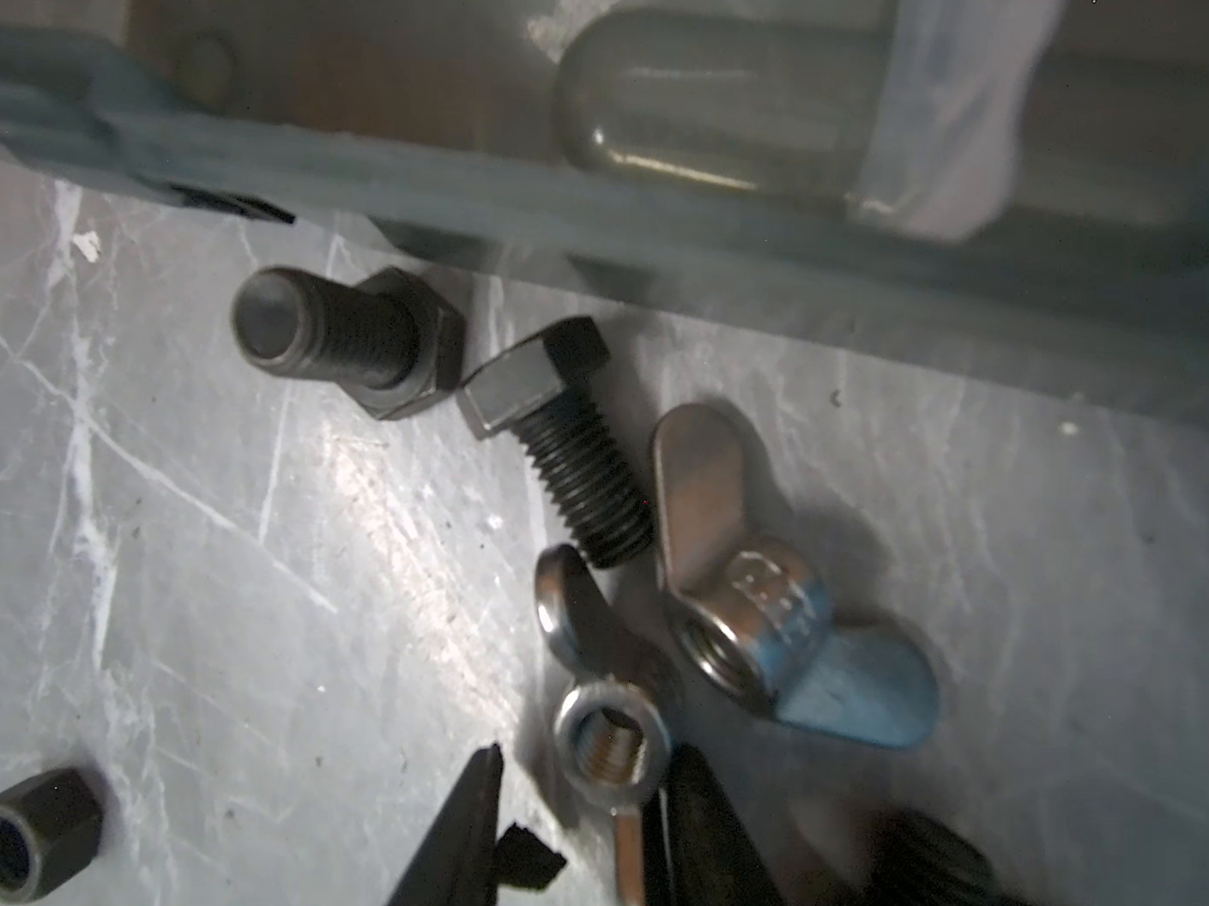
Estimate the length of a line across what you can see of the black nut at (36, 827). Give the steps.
True size ≈ 2.2 cm
Endpoints: (14, 786), (65, 882)
Size in pixels = √((65 − 14)² + (882 − 786)²) = 109 px
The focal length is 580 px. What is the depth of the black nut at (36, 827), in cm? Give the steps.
Depth = focal length × true size / size in pixels = 580 × 2.2 / 109 = 11.7 cm
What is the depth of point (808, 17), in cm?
8.6
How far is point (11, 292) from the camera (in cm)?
12.9
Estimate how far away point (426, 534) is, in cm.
10.7
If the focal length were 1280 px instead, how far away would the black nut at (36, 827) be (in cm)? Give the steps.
Depth = focal length × true size / size in pixels = 1280 × 2.2 / 109 = 25.8 cm
